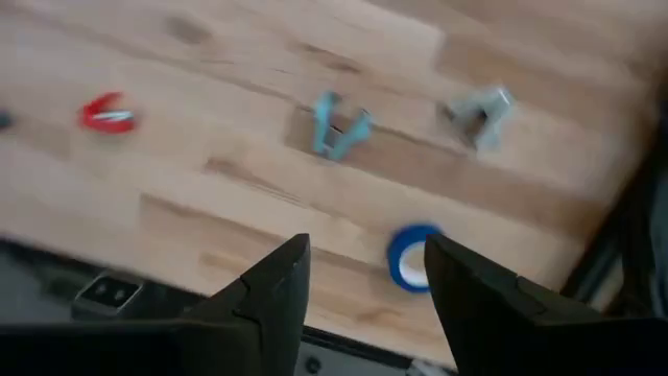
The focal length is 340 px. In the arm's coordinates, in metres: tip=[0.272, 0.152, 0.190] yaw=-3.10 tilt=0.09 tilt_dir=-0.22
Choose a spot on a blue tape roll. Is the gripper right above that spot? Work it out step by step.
Blue tape roll: pixel (409, 238)
Going straight down, the gripper lands at: (372, 132)
Offset right in the picture ≈ 0.040 m
Offset up in the picture ≈ -0.101 m
Picture right, in the arm's axes = (cos(yaw), sin(yaw)) = (cos(-3.10), sin(-3.10)) = (-0.999, -0.042)
Picture up, in the arm's axes = (-sin(yaw), cos(yaw)) = (0.042, -0.999)
Move = offset right × picture right + offset up × picture up = 0.040 × (-0.999, -0.042) + (-0.101) × (0.042, -0.999) = (-0.044, 0.099) m
New position = tip + move = (0.272, 0.152) + (-0.044, 0.099) = (0.228, 0.251) m
Distance to move = √((-0.044)² + 0.099²) = 0.108 m
Lined up (within 0.02 m)? 0.108 ≥ 0.02, so no
